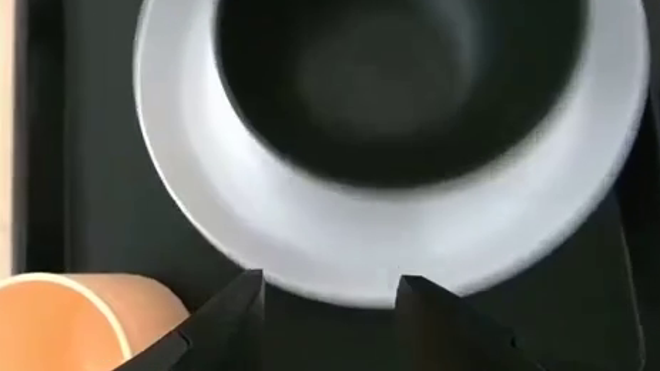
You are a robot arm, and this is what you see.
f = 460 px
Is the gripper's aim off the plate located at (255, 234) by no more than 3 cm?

Nope

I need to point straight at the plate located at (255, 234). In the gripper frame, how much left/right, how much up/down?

Left 3.0 cm, down 5.3 cm

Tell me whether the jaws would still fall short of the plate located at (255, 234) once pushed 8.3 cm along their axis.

Yep

